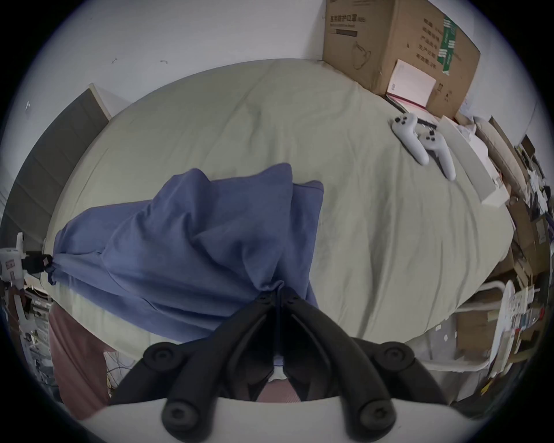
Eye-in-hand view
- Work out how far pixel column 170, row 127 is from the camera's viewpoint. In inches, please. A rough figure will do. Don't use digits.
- eleven inches
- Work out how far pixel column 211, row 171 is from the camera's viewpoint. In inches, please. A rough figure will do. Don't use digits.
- eight inches
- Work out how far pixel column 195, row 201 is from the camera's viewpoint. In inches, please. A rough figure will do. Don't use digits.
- six inches
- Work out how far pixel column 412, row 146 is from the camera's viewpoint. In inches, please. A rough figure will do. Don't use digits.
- nine inches
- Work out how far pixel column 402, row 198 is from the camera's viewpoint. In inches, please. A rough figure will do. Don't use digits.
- seven inches
